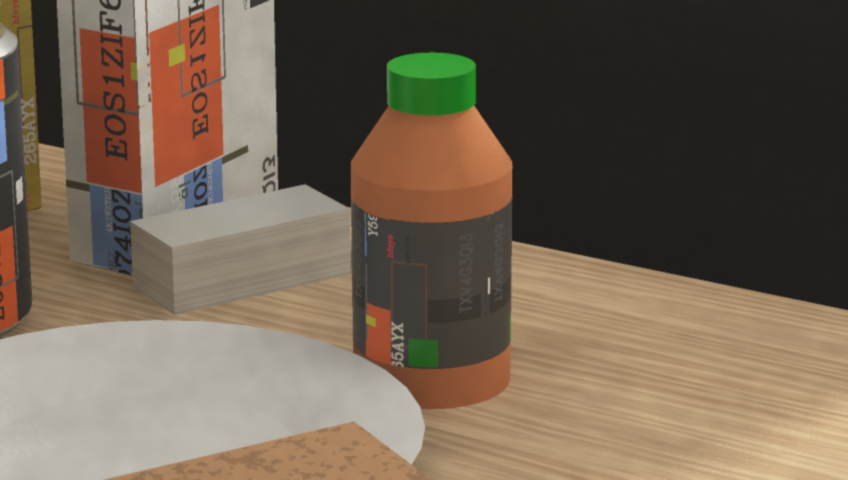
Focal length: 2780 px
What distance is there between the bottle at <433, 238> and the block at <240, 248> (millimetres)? 132 millimetres
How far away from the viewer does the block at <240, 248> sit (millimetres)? 1041 millimetres
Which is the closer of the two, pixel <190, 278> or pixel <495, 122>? Pixel <190, 278>
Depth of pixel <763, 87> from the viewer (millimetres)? 1265 millimetres
